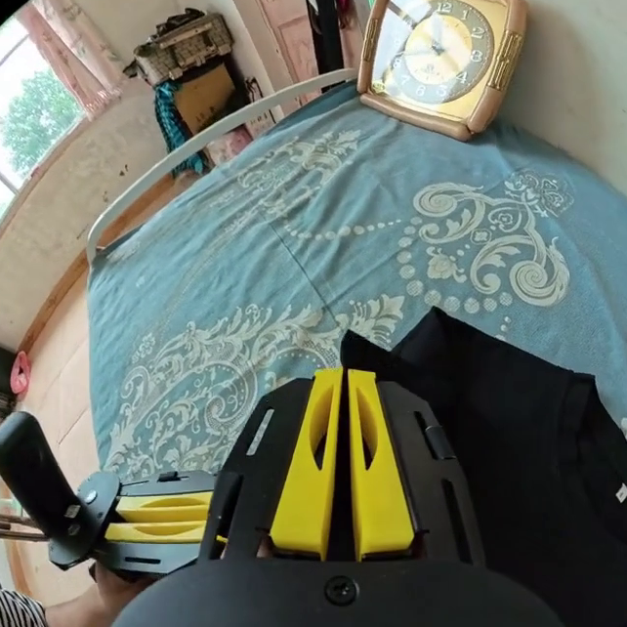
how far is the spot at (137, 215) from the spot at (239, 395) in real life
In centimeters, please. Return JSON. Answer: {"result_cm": 275.6}
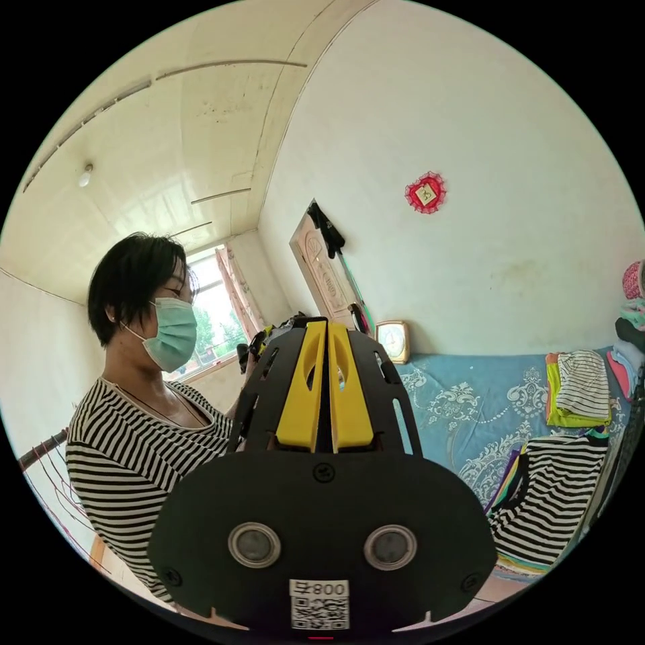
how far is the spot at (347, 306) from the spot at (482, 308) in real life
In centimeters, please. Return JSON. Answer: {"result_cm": 140.2}
